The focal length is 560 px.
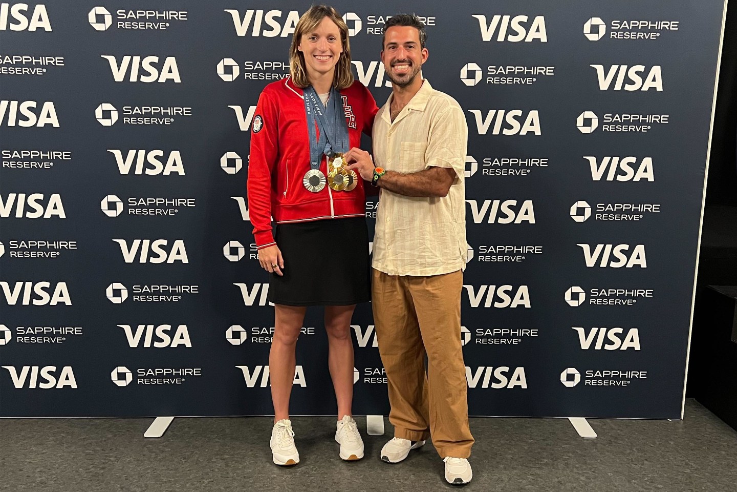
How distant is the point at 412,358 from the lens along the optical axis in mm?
2291

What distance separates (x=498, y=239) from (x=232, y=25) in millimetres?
1531

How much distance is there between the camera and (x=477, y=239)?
2.64m

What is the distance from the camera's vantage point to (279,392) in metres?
2.34

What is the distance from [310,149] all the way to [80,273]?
1.35 meters

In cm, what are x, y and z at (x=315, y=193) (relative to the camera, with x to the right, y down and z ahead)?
(-20, -20, 211)

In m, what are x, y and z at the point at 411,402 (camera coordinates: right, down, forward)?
(0.18, 0.65, 2.34)

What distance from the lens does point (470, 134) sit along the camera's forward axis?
2.55 meters

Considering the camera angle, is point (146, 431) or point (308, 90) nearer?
point (308, 90)

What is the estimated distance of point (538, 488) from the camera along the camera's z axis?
2164mm

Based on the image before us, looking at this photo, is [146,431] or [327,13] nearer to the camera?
[327,13]

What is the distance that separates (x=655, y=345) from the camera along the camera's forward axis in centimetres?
271

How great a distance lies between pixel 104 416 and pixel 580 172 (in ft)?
8.38

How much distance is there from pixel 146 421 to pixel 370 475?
118 cm

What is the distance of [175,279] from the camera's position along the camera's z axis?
8.72 ft

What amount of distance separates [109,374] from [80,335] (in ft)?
0.76

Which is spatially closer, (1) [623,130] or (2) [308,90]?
(2) [308,90]

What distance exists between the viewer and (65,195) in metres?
2.58

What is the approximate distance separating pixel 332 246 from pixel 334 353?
50 cm

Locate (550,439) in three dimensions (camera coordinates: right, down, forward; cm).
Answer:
(82, 87, 254)

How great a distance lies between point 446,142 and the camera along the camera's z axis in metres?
1.96
